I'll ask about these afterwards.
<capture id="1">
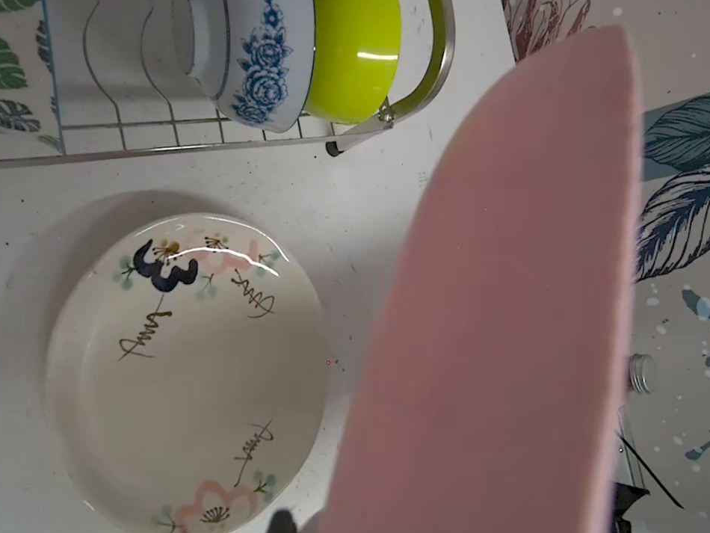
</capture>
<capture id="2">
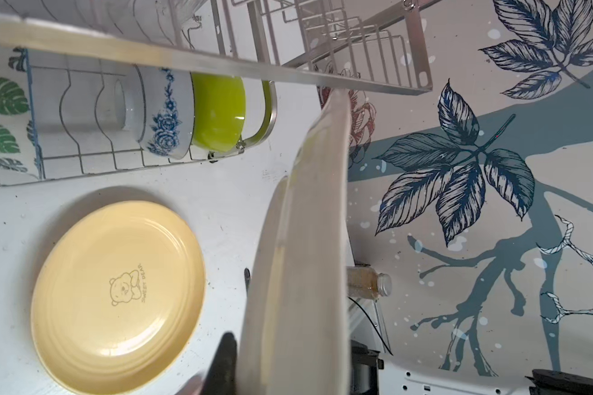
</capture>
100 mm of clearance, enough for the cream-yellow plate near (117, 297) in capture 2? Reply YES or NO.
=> NO
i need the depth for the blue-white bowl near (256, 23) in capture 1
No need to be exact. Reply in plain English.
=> Its depth is about 267 mm.
